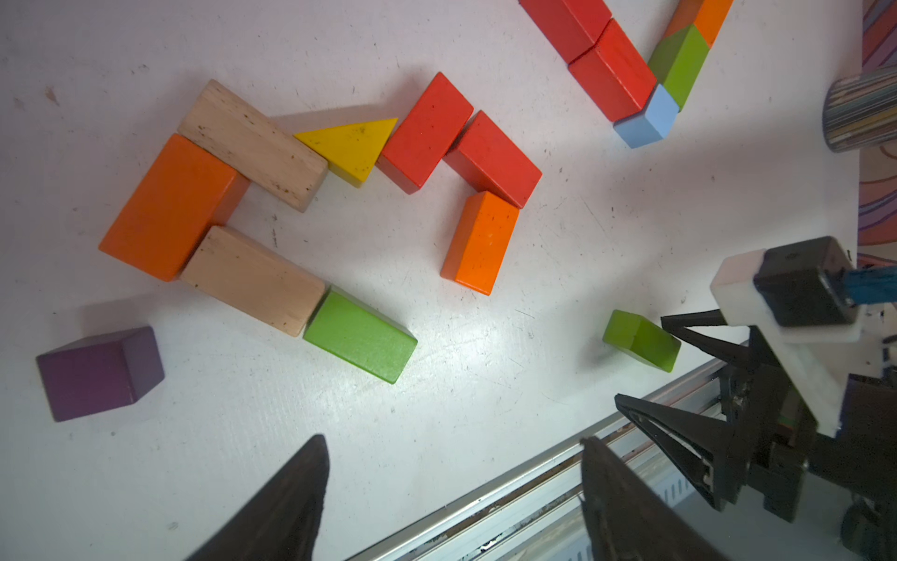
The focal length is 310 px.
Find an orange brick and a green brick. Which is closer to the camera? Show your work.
Orange brick: at (480, 242), depth ≈ 20.5 cm
Green brick: at (361, 334), depth ≈ 18.2 cm
Comparison: 18.2 < 20.5
Closer: green brick
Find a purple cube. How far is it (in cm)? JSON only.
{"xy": [96, 372], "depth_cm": 14.1}
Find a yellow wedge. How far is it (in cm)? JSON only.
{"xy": [352, 147], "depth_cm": 17.0}
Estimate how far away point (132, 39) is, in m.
0.156
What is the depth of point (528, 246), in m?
0.249
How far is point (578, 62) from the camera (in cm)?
23.9
